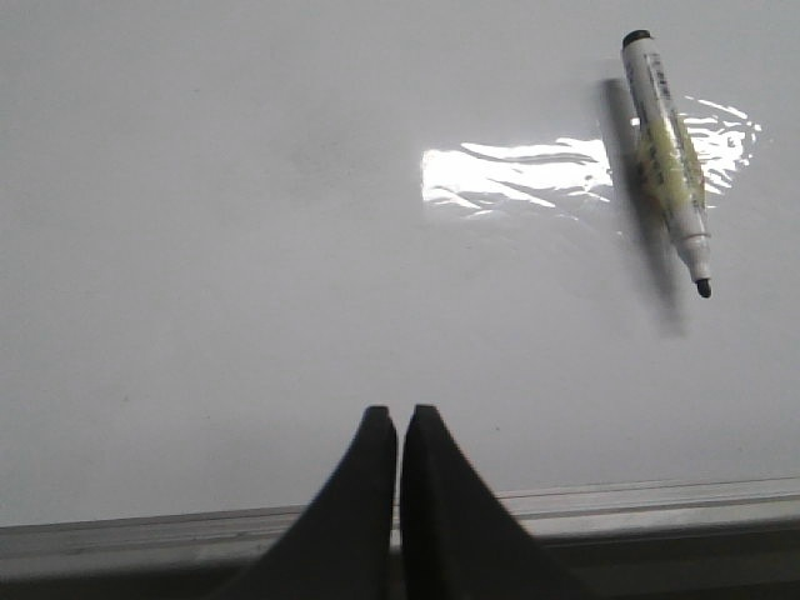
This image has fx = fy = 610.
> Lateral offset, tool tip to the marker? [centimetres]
11.7 to the right
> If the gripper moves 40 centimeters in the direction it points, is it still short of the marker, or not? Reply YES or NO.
NO
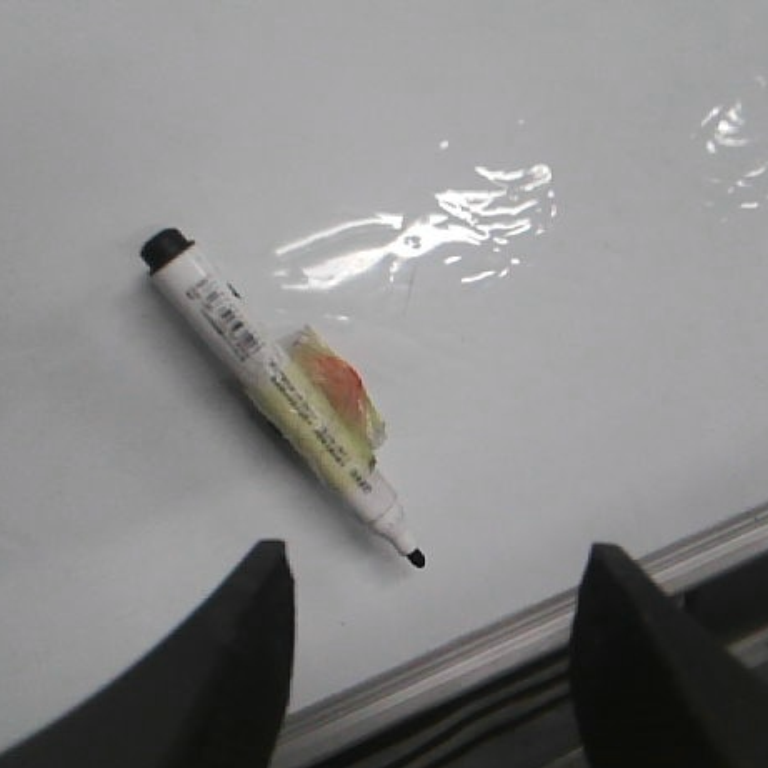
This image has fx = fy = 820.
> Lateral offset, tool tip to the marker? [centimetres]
4.4 to the left
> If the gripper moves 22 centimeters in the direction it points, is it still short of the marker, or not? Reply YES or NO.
NO
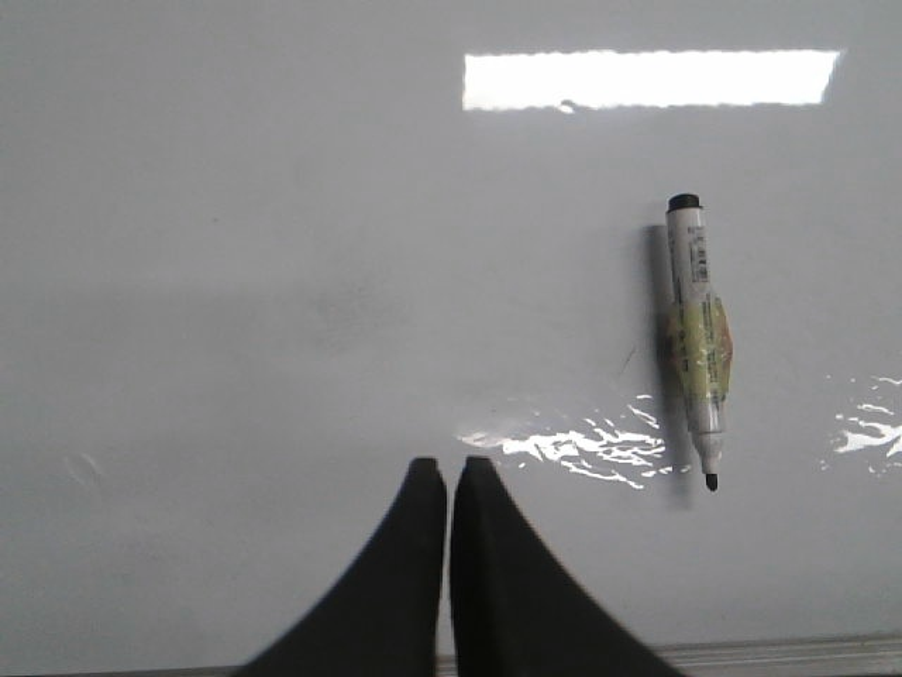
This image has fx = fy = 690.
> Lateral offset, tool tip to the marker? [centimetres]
10.8 to the right
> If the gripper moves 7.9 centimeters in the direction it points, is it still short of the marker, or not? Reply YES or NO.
YES
